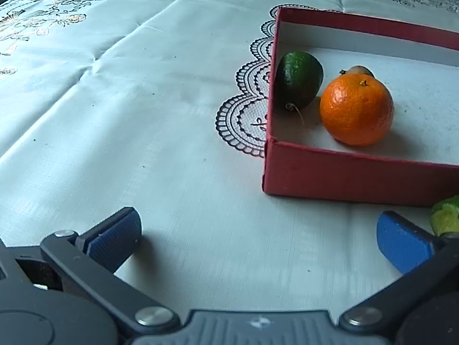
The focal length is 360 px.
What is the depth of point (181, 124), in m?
0.212
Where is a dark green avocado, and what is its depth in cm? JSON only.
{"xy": [297, 79], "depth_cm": 21.5}
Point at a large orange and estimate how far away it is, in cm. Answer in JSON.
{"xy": [355, 109], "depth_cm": 18.6}
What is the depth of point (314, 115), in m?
0.222
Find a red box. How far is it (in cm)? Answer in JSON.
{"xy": [414, 177], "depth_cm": 15.3}
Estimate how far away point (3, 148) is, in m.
0.177
